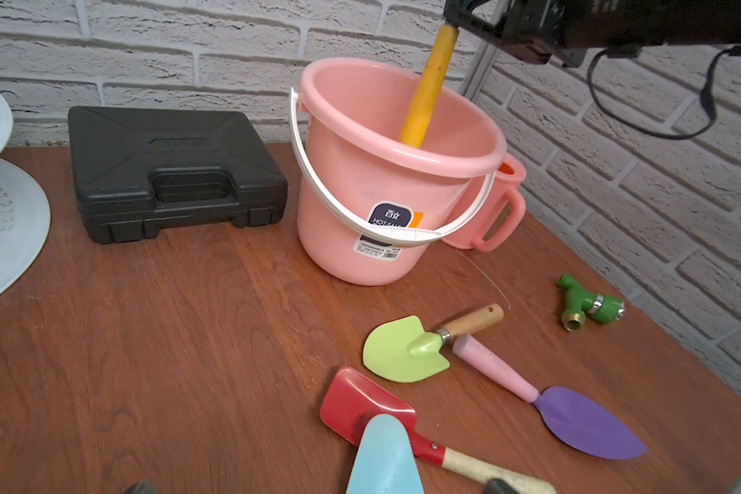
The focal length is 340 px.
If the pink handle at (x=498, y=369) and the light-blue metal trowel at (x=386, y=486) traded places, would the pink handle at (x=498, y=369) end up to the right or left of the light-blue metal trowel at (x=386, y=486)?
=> left
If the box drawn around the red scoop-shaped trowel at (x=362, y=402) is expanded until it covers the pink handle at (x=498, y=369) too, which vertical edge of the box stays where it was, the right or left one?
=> left
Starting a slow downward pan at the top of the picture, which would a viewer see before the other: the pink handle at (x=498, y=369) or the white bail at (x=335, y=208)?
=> the white bail
